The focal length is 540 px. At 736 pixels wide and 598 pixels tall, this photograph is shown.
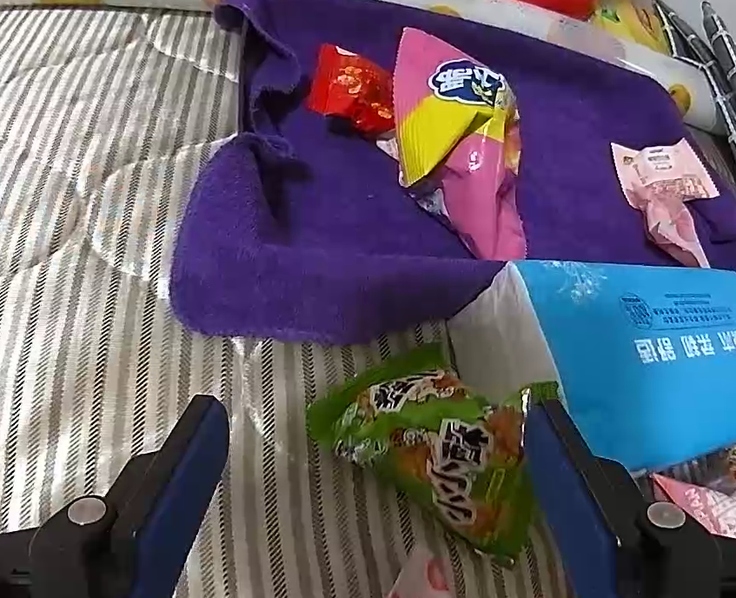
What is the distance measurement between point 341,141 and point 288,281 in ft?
0.373

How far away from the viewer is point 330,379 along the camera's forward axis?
204 millimetres

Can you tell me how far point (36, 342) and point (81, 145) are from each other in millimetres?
107

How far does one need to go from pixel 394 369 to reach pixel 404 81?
5.12 inches

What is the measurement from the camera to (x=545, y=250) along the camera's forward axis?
272 millimetres

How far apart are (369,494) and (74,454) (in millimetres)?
106

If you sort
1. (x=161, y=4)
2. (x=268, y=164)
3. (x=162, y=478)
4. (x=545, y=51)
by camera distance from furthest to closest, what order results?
(x=545, y=51) → (x=161, y=4) → (x=268, y=164) → (x=162, y=478)

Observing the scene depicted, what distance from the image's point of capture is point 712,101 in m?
0.417

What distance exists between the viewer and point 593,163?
33.2 centimetres

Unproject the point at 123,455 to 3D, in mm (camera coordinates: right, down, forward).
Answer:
(-84, 55, 165)

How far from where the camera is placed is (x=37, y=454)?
0.155 metres

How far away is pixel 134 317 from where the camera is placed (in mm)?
193

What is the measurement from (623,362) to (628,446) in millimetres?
31

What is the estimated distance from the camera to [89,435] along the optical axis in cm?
16.5

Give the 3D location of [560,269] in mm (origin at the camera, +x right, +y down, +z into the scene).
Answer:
(70, -10, 188)

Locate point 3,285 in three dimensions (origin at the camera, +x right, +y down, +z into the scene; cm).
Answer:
(-14.8, -0.3, 18.1)

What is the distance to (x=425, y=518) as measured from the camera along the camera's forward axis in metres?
0.186

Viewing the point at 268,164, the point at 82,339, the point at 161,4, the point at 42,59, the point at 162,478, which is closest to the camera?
the point at 162,478

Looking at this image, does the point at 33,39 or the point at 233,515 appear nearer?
the point at 233,515

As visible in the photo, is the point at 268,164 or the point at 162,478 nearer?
the point at 162,478

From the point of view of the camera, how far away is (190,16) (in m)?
0.303

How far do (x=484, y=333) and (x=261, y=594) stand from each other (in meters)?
0.126

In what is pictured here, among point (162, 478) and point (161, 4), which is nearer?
point (162, 478)
